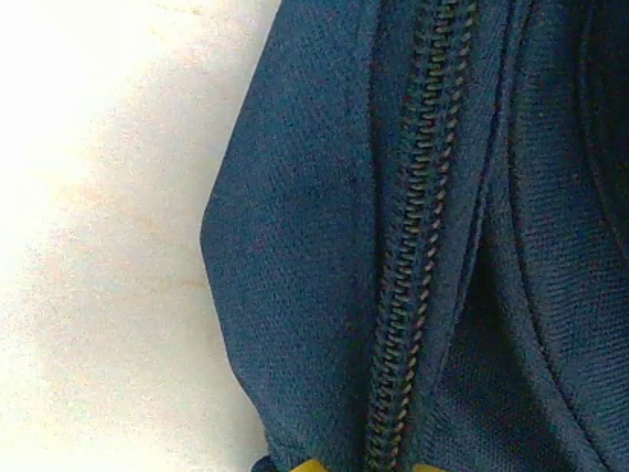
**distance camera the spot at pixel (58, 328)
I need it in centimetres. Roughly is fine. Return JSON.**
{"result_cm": 11}

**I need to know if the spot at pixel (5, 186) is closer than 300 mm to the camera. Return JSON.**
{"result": true}

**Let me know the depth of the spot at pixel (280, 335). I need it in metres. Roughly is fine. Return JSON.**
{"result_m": 0.09}

